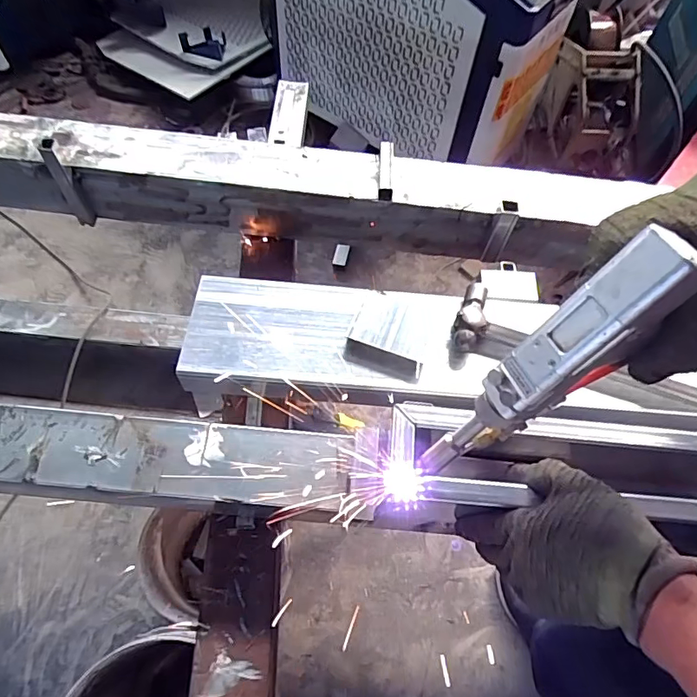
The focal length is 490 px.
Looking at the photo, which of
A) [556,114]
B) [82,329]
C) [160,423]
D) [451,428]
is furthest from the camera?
[556,114]

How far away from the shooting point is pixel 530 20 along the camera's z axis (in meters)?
1.185

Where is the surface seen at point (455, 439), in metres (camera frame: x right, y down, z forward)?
(0.078, 0.067, 0.355)

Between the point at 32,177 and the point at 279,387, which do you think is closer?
the point at 279,387

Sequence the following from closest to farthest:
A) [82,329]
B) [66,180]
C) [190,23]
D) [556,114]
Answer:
[66,180] → [82,329] → [556,114] → [190,23]

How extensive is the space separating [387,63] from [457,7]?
11.06 inches

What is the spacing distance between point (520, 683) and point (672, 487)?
30.15 inches

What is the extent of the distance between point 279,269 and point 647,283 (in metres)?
0.569

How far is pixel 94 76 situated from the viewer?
1.806 m

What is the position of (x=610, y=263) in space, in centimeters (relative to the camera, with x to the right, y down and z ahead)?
(14.1, -4.6, 26.3)

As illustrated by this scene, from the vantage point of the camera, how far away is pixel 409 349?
586 millimetres

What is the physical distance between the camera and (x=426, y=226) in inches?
28.17

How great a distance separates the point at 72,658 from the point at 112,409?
0.555 meters

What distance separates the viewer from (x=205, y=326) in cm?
60.3

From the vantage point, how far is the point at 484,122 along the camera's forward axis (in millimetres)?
1439

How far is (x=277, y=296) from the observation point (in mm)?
633

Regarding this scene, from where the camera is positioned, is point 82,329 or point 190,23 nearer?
point 82,329

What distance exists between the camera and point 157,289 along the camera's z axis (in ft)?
4.769

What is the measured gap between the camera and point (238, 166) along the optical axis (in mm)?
697

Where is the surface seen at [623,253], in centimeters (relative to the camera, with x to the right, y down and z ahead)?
(14.6, -5.0, 25.9)

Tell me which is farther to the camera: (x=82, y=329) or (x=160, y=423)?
(x=82, y=329)

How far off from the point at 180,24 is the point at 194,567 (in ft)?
6.277

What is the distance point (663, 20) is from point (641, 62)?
1.869 ft
